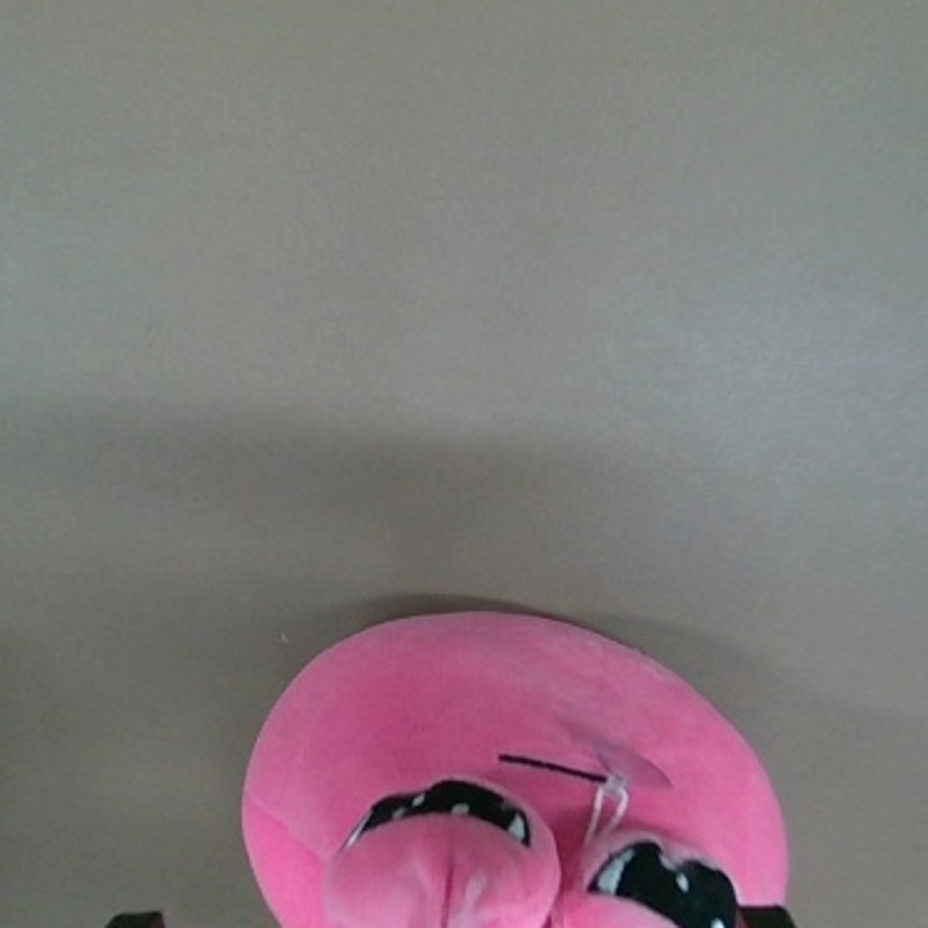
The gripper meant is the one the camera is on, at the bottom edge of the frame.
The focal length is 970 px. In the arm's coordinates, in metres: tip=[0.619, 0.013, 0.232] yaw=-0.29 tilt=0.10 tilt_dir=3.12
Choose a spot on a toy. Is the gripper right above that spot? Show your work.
Toy: at (515, 834)
Spot straight below the gripper: (519, 710)
Offset right in the image ~ 0.003 m
Offset up in the image ~ -0.017 m
Image right, in the arm's axes = (cos(yaw), sin(yaw)) = (cos(-0.29), sin(-0.29)) = (0.958, -0.286)
Image up, in the arm's axes = (-sin(yaw), cos(yaw)) = (0.286, 0.958)
Move = offset right * image right + offset up * image up = 0.003 * (0.958, -0.286) + (-0.017) * (0.286, 0.958) = (-0.002, -0.017) m
Target = tip + move = (0.619, 0.013) + (-0.002, -0.017) = (0.617, -0.004) m
Length of the move = sqrt((-0.002)**2 + (-0.017)**2) = 0.017 m
Lined up (within 0.02 m)? 0.017 < 0.02, so yes
